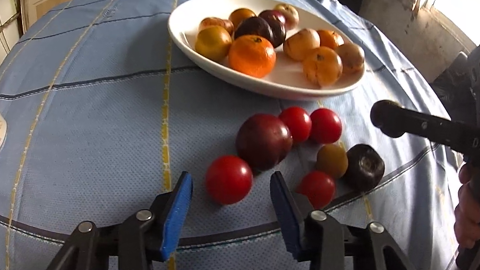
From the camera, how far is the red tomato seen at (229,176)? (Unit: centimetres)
About 11.6 centimetres.
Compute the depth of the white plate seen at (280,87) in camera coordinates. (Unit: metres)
It's roughly 0.151 metres from the lens.
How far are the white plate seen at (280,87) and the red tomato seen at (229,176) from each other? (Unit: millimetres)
About 79 millimetres, straight-line.
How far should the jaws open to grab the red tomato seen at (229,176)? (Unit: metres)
I'd estimate 0.028 metres.
